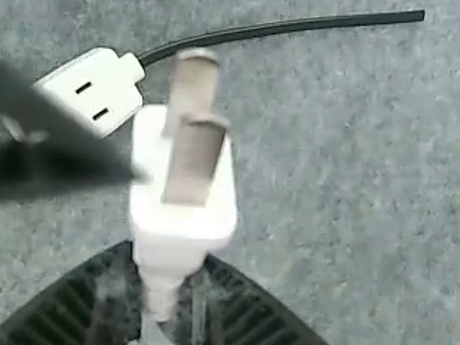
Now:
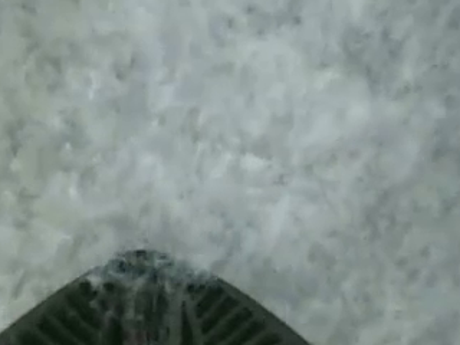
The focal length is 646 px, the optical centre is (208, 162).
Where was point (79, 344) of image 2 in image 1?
on the gripper
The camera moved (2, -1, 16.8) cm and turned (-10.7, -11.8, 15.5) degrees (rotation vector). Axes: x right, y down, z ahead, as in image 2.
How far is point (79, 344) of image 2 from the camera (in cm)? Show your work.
Match in image 1: it moves with the camera, so can't triangulate
Estimated depth ≈ 9.9 cm
